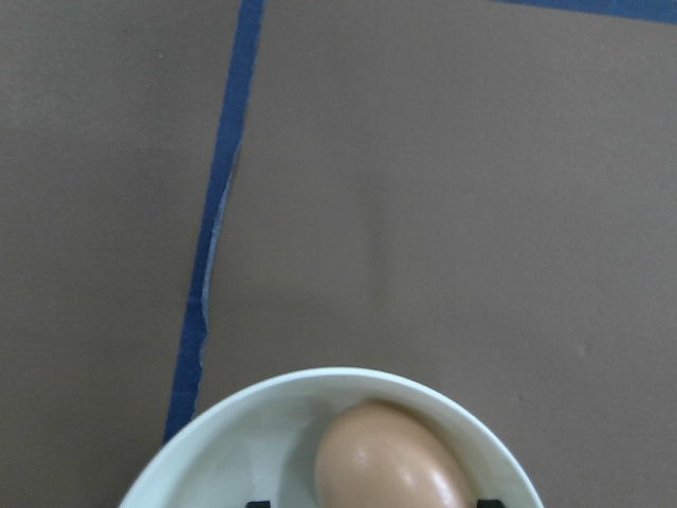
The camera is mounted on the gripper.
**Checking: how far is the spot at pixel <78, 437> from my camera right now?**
0.181 m

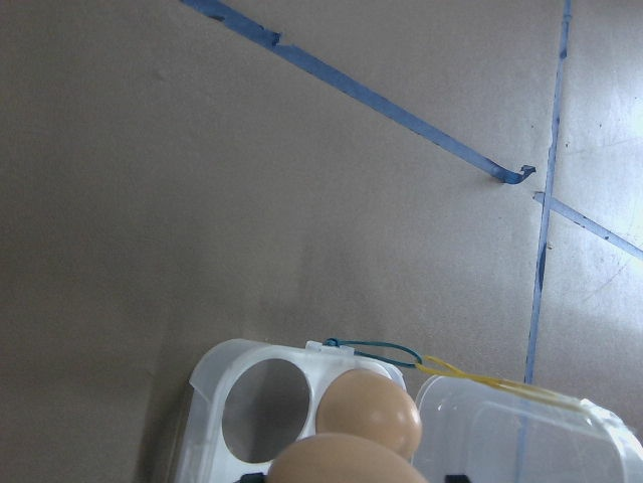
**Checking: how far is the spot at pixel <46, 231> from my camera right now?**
0.175 m

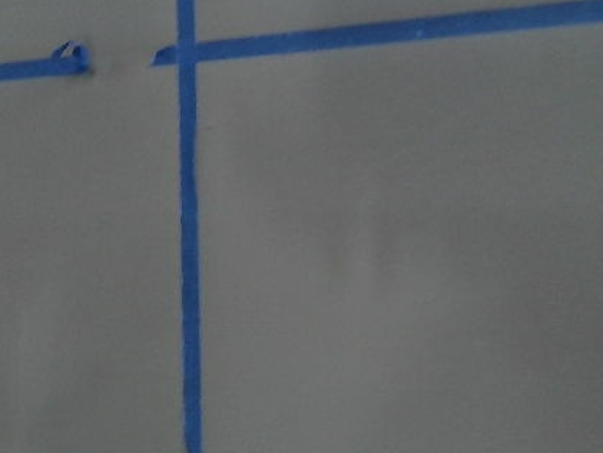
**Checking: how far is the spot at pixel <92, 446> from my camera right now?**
0.345 m

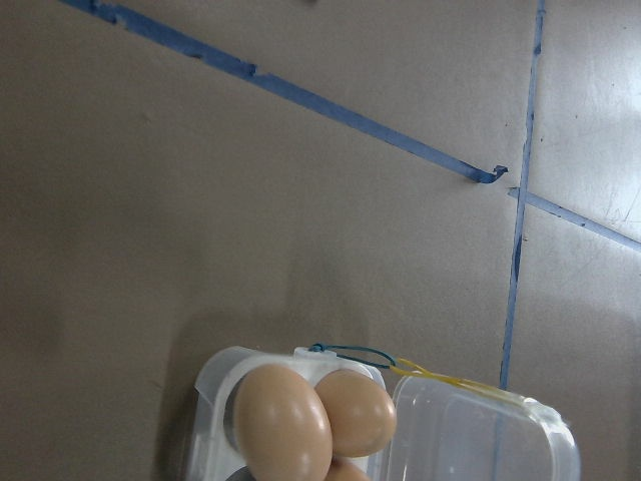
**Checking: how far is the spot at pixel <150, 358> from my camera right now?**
0.224 m

